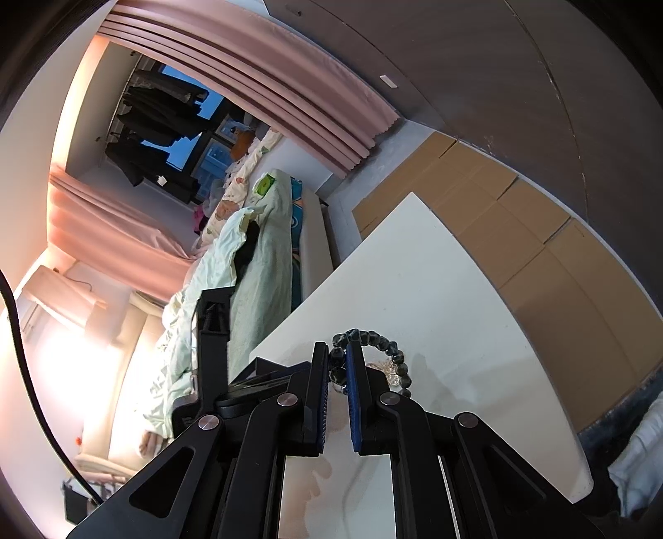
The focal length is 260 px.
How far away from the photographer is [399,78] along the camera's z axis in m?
0.803

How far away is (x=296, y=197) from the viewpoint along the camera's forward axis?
1359 mm

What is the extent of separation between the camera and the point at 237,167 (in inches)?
79.75

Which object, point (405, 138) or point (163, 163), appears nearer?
point (405, 138)

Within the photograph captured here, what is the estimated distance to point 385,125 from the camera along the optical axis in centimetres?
140.3

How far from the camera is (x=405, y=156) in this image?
1250 mm

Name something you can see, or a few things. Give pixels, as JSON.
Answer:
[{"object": "dark green bead bracelet", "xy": [374, 341]}]

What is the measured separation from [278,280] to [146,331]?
2.187 meters

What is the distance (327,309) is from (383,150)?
4.909 feet

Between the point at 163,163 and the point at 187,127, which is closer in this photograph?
the point at 187,127

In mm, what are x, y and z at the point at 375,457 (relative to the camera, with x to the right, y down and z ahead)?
(36, 154, 190)

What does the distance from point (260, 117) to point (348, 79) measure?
589 mm

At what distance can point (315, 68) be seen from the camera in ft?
3.589

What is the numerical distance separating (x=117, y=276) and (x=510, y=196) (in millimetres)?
3038

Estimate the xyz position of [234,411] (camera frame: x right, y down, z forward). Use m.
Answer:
(-0.069, 0.087, 0.151)

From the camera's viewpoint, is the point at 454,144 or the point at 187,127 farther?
the point at 187,127

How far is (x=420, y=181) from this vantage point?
3.456ft

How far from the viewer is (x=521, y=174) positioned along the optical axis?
619 mm
